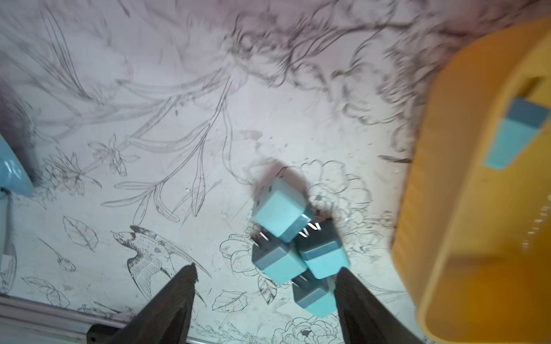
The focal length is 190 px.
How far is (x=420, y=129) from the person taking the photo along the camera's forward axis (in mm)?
166

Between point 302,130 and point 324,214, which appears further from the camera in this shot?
point 324,214

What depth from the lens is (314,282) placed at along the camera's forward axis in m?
0.213

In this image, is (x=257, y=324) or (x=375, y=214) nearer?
(x=375, y=214)

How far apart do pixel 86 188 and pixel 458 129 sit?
320 mm

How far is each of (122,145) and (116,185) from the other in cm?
4.4

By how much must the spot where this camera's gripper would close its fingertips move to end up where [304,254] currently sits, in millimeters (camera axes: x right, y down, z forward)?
(36, 28, 94)

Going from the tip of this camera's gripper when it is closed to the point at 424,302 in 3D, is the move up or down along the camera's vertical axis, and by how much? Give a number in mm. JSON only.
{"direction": "down", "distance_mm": 51}

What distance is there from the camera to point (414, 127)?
0.167 metres

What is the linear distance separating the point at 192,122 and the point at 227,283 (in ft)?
0.630

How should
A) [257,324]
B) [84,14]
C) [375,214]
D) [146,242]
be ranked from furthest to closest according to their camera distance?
[257,324]
[146,242]
[375,214]
[84,14]

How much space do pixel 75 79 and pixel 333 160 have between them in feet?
0.750

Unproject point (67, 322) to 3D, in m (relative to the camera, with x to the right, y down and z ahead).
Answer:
(-0.292, 0.211, 0.281)

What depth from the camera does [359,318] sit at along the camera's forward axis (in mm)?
71

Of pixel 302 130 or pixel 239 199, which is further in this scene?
pixel 239 199

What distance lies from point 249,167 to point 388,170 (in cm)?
13.2

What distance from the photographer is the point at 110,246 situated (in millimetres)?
225

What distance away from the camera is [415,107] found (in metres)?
0.160

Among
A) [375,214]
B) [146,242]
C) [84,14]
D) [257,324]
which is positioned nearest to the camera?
[84,14]

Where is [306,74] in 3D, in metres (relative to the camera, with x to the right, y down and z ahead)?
(0.031, -0.070, 0.153)

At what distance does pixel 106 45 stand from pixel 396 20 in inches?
8.57

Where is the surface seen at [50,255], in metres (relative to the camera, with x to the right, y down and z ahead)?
(-0.264, 0.099, 0.233)

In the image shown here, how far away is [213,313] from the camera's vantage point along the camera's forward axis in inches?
10.56

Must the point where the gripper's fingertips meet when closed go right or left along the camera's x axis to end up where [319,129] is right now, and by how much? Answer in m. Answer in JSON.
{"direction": "right", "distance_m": 0.045}

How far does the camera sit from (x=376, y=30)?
0.462ft

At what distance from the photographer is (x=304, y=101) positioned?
0.527 feet

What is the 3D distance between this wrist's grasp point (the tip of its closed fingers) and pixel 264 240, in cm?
10.7
